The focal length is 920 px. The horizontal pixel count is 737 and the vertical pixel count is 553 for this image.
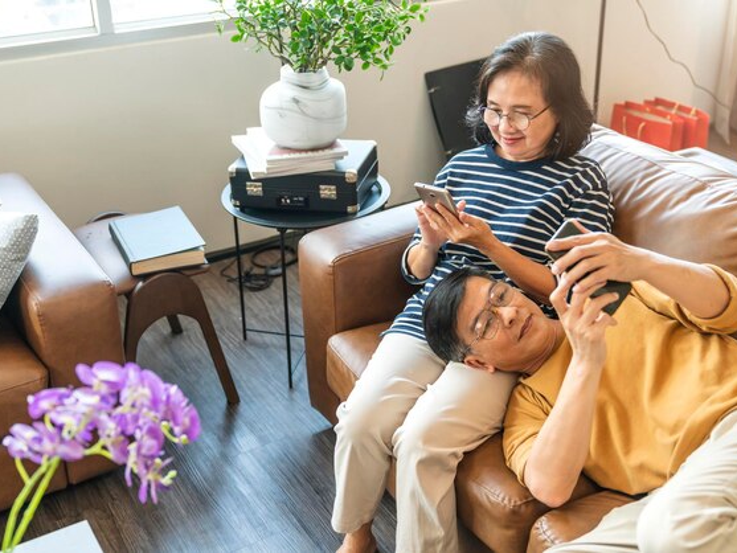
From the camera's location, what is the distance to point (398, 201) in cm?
366

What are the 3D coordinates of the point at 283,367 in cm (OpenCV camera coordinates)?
(-25, 27, 276)

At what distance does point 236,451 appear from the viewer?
2.39 m

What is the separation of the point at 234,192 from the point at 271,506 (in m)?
0.84

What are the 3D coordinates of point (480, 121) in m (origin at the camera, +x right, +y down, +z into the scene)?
(0.26, -0.36, 2.13)

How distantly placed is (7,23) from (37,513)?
1549 mm

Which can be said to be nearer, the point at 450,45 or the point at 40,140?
the point at 40,140

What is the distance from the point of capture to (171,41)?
2.99 meters

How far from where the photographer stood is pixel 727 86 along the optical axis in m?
4.32

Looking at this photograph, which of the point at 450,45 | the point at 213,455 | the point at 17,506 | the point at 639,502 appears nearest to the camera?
the point at 17,506

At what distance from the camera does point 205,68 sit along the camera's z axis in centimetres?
308

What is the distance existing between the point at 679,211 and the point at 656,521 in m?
0.75

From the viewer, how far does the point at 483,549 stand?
187 cm

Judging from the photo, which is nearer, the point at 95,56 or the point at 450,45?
the point at 95,56

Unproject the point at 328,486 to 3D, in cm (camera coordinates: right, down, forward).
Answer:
(-10, 52, 226)

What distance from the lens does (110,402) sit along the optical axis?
3.29 feet

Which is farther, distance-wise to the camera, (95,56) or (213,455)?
(95,56)

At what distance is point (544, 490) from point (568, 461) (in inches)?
2.8

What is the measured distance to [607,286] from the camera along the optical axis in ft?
5.24

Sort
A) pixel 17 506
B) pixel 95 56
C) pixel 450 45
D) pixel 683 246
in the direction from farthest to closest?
pixel 450 45, pixel 95 56, pixel 683 246, pixel 17 506

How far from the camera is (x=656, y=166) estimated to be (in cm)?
205

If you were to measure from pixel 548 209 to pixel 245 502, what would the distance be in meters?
1.00

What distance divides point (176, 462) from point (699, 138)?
266cm
